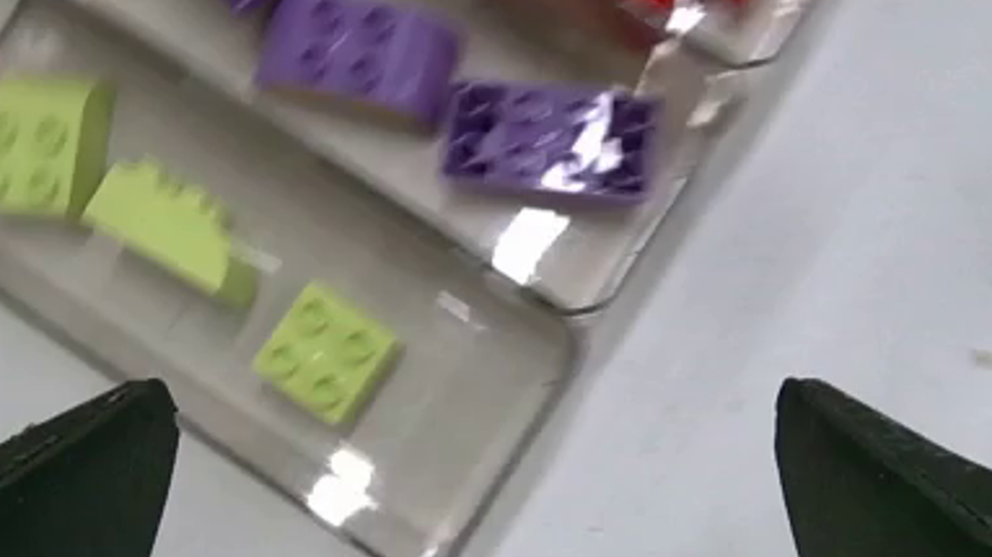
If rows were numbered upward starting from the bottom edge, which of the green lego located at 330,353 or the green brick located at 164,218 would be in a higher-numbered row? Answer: the green brick
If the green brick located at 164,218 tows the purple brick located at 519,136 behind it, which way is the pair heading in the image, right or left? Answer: left
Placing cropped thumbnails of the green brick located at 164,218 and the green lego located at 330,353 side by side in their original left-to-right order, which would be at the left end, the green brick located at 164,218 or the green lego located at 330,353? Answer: the green brick
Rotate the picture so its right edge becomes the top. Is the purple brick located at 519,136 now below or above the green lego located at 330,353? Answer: above
